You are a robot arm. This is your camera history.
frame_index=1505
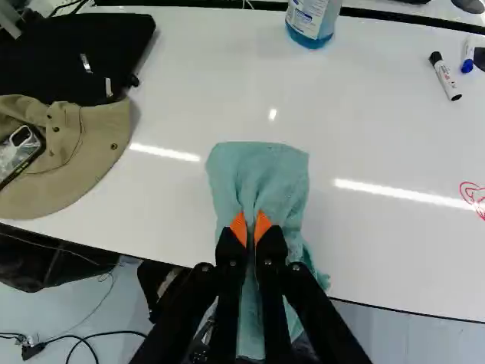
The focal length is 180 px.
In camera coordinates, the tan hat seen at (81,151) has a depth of 33 centimeters.
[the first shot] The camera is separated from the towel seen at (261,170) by 16 centimeters.
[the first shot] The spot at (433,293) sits 21 centimeters from the camera.
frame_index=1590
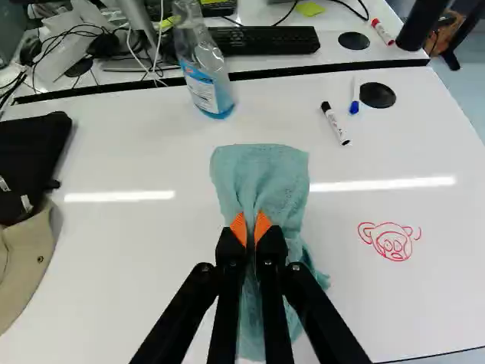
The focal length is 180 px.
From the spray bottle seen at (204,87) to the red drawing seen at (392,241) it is 44 centimeters.
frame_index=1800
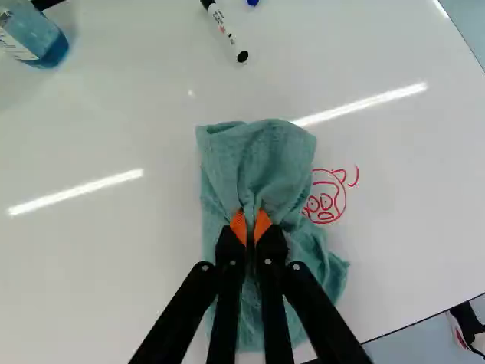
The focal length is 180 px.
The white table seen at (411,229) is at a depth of 20 centimeters.
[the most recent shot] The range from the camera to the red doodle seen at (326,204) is 21 centimeters.
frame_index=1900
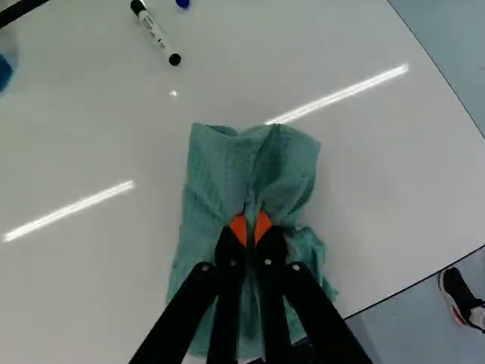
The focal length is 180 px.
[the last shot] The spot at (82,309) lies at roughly 21 centimeters from the camera.
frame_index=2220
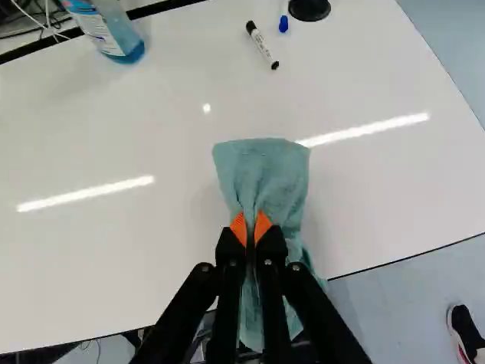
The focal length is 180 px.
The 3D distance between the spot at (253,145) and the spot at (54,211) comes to 36 centimeters.
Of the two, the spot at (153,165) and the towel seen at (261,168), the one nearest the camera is the towel seen at (261,168).
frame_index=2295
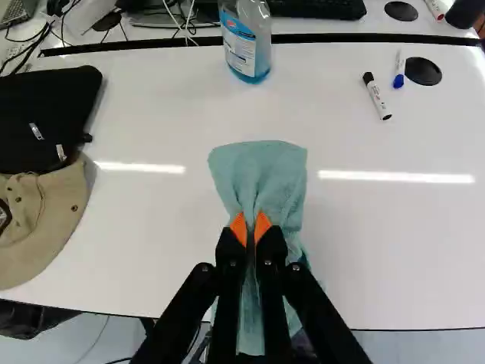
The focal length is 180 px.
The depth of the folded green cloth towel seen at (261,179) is 16 centimeters.
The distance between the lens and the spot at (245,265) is 12 centimeters.
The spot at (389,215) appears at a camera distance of 30 centimeters.
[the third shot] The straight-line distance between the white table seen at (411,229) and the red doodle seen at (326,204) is 10 centimeters.
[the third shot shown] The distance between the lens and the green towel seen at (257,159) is 16 centimeters.
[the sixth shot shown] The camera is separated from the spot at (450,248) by 27 centimeters.
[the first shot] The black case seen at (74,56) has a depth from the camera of 36 centimeters.
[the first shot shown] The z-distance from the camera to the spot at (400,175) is 27 centimeters.
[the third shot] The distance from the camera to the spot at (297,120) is 23 centimeters.
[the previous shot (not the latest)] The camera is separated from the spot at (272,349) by 8 centimeters.
